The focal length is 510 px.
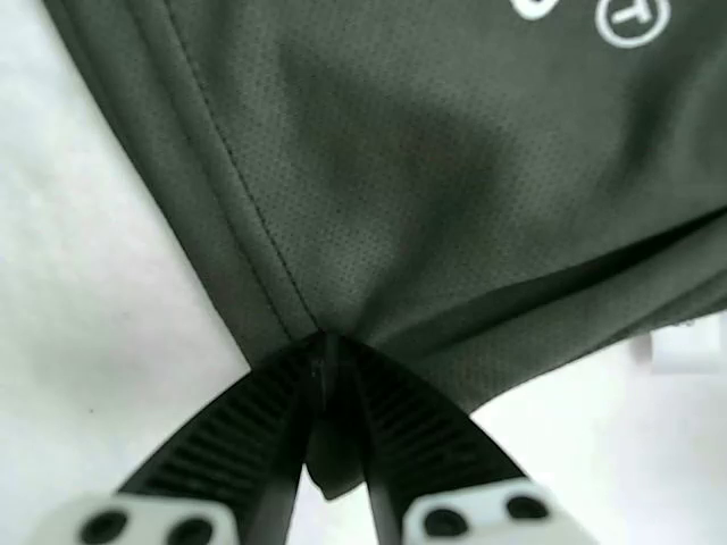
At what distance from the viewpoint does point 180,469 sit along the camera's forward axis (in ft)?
0.272

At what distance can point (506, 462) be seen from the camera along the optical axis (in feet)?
0.273

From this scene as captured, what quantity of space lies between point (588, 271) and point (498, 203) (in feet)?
0.090

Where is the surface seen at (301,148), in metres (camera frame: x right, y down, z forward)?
(-0.013, -0.027, 0.110)

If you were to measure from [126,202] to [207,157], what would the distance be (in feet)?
0.069

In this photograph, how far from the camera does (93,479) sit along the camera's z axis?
0.451 ft

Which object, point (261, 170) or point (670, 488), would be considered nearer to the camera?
point (261, 170)

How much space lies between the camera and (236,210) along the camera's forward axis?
11.4 cm

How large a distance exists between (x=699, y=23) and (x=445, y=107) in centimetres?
5.0

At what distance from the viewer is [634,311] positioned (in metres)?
0.114

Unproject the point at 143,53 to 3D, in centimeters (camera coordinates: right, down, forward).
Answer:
(-4.5, -4.5, 10.5)

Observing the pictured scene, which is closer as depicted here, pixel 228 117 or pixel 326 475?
pixel 228 117

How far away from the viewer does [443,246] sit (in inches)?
4.50

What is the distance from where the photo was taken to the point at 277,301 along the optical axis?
120 mm

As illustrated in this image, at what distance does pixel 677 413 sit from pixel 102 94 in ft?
0.490

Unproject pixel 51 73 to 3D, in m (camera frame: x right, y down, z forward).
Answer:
(-0.064, -0.041, 0.105)

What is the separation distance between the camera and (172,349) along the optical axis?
0.408 feet

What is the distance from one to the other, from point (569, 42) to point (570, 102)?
0.037ft

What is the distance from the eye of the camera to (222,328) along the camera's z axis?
0.123 meters
